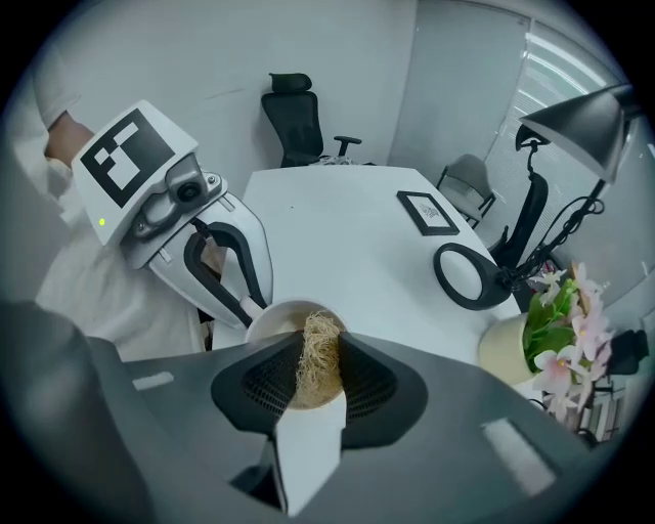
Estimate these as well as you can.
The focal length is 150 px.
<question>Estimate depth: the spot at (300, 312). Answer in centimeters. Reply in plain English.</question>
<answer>Along the camera's viewing axis, the spot at (300, 312) is 13.1 cm out.</answer>
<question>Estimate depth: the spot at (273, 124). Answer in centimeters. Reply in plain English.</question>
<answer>Along the camera's viewing axis, the spot at (273, 124) is 85.2 cm out.</answer>
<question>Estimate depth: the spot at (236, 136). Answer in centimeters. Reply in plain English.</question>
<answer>Along the camera's viewing axis, the spot at (236, 136) is 93.8 cm out.</answer>
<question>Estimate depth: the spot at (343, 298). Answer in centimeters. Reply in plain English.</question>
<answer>Along the camera's viewing axis, the spot at (343, 298) is 21.7 cm out.</answer>
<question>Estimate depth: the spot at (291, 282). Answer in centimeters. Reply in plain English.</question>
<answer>Along the camera's viewing axis, the spot at (291, 282) is 22.7 cm out.</answer>
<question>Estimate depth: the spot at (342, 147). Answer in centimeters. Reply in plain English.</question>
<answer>Along the camera's viewing axis, the spot at (342, 147) is 114.5 cm out.</answer>
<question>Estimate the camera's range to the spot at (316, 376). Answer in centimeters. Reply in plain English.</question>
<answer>The distance between the camera and the spot at (316, 376) comes out to 9.4 cm.</answer>
